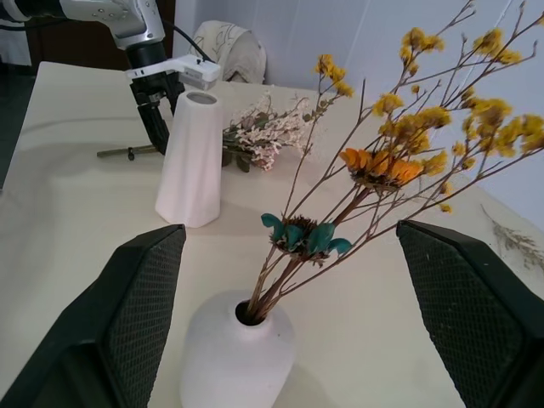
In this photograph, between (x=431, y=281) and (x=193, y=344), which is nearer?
(x=431, y=281)

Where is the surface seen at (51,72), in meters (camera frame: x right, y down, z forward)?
(-0.410, -0.244, 0.637)

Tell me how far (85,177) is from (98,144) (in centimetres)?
8.0

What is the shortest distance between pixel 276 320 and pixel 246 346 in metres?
0.024

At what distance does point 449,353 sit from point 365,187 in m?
0.107

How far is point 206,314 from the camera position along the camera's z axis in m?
0.220

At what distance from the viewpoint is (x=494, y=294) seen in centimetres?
6.3

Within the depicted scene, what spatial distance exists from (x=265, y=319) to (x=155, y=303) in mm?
140

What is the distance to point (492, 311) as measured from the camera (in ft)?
0.207

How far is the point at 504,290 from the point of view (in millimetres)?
63

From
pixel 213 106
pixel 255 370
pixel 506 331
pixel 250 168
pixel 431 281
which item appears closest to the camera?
pixel 506 331

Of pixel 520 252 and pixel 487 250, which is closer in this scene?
pixel 487 250

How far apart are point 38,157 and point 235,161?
0.267 meters

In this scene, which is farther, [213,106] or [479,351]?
[213,106]

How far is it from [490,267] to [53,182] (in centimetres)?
45.2

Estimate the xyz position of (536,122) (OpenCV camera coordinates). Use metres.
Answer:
(0.112, -0.032, 0.137)

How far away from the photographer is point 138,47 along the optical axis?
1.332 ft

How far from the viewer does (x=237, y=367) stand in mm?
203

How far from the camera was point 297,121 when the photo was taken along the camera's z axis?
21.03 inches

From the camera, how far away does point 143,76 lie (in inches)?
16.41

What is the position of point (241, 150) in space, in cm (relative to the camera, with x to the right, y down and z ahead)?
(-3.8, -7.6, 51.8)

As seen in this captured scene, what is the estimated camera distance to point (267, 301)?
20.4 cm

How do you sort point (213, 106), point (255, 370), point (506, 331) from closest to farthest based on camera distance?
point (506, 331)
point (255, 370)
point (213, 106)
